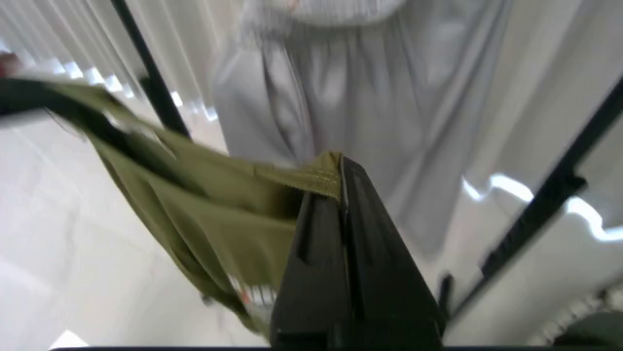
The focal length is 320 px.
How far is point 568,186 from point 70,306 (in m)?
1.422

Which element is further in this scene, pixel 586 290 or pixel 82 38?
pixel 82 38

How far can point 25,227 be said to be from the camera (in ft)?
4.335

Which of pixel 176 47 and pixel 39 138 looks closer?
pixel 176 47

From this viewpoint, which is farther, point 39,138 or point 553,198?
point 39,138

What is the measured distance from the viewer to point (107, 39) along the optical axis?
1633 millimetres

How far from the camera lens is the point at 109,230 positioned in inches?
50.68

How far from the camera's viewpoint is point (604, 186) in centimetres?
103.9

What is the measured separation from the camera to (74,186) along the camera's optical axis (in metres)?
1.477

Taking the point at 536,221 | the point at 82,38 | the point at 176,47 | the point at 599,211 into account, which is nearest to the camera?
the point at 536,221

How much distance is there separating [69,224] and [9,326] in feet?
1.343

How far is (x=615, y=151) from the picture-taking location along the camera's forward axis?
0.934 meters

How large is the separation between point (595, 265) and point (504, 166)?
0.425 m

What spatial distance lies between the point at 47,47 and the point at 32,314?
174.6 cm

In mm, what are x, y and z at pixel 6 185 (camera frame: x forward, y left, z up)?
(1504, 1490, -61)

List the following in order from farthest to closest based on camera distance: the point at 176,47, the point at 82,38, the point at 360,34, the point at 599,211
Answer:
the point at 82,38, the point at 176,47, the point at 599,211, the point at 360,34

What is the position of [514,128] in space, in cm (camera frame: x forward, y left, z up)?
(100.1, -65.7, 14.6)

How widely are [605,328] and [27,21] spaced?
2.925 m

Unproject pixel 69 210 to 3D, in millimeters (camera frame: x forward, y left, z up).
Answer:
(1380, 1079, -164)

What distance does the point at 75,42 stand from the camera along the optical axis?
5.890 feet

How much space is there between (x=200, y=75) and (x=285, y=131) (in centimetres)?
133.9

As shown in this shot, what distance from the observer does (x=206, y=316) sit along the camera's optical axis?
1.028m

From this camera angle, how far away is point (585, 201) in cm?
112.1
